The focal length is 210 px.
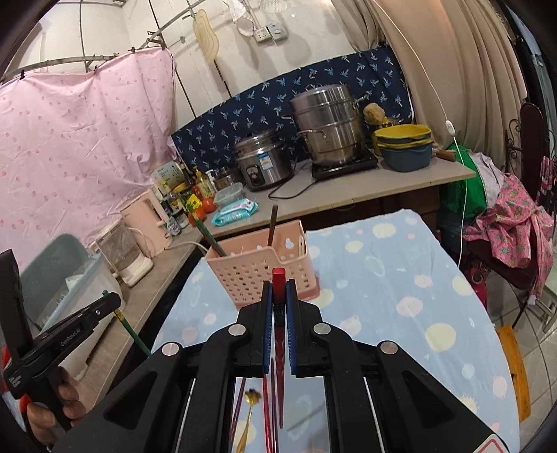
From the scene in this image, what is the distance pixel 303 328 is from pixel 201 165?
1461mm

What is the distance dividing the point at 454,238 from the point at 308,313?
1036 millimetres

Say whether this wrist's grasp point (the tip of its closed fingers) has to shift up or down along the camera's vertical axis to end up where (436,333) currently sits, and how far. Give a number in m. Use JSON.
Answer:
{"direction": "down", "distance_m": 0.118}

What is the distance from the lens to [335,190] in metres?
0.748

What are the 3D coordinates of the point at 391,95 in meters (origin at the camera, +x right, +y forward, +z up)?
(0.561, 0.816, 0.698)

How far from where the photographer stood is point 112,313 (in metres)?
0.481

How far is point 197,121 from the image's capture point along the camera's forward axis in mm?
1142

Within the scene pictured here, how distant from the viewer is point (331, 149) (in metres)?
0.796

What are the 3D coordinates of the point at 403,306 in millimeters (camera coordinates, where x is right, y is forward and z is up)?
(214, 314, -125)

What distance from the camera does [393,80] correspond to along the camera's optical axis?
774mm

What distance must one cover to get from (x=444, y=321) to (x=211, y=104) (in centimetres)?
151.6

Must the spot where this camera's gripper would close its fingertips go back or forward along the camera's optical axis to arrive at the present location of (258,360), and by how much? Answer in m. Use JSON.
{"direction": "back", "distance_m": 0.063}

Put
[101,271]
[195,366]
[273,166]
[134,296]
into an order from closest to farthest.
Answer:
[195,366]
[101,271]
[134,296]
[273,166]

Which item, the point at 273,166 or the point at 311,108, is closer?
the point at 311,108

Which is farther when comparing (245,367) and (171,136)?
(171,136)

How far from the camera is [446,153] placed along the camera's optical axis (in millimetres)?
649

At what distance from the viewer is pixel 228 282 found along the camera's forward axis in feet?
1.343

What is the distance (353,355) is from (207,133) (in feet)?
4.570

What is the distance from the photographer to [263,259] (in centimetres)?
36.9

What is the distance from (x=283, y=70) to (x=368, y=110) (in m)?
0.600

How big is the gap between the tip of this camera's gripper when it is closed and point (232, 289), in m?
0.316

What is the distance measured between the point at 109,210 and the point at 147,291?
1.653 ft

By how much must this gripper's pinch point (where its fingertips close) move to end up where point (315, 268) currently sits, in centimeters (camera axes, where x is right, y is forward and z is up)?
(7.9, 35.6, -4.2)

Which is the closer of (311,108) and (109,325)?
(109,325)

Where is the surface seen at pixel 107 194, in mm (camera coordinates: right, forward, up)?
(-797, 746, 184)

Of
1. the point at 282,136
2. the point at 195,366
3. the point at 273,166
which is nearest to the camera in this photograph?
the point at 195,366

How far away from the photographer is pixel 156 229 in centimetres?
78.3
